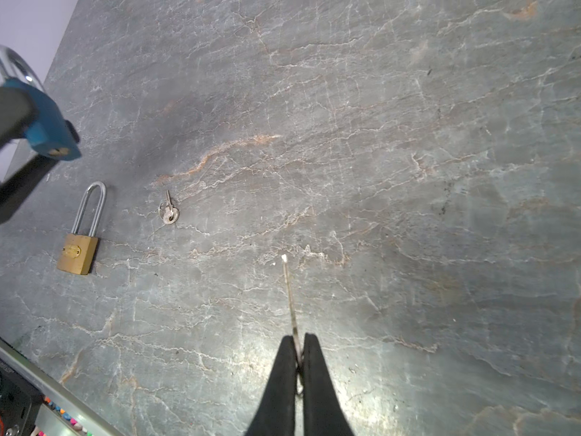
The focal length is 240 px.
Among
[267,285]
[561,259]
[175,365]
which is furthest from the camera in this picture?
[175,365]

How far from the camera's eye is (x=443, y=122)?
0.621 ft

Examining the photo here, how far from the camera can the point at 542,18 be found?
0.576 ft

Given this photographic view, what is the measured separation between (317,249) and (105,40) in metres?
0.552

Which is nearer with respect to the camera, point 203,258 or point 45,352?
point 203,258

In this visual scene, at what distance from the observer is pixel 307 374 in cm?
7.3

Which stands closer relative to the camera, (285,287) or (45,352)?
(285,287)

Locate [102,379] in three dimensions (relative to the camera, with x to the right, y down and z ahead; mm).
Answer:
(-203, 163, 276)

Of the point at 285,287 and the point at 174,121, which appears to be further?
the point at 174,121

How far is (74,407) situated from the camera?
0.285m

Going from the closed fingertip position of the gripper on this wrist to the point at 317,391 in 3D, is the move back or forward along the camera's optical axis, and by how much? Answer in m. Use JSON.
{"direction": "back", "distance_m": 0.029}

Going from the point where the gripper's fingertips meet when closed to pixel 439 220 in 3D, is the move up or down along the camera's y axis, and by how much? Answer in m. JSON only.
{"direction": "up", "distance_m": 0.046}

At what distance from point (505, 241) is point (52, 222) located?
55.6 centimetres

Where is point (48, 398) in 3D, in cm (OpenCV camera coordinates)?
(-28.6, 20.0, 30.6)

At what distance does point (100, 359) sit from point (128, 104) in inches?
12.75

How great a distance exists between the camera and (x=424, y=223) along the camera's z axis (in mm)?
180

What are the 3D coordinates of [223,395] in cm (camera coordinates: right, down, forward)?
(-5.6, 14.1, 21.6)

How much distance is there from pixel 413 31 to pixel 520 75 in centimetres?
9.5

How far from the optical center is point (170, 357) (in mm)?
246

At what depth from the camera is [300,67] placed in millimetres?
258

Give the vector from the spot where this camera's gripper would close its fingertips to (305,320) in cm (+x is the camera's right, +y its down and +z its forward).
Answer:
(1.1, 3.0, 10.5)

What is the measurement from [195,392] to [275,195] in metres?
0.182

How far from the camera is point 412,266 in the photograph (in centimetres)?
17.8

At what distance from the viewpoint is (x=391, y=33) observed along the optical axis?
223 millimetres

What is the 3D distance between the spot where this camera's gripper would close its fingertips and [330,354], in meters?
0.109

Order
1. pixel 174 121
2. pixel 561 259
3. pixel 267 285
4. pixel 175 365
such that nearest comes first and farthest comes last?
pixel 561 259 → pixel 267 285 → pixel 175 365 → pixel 174 121

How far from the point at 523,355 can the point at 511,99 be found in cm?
16.4
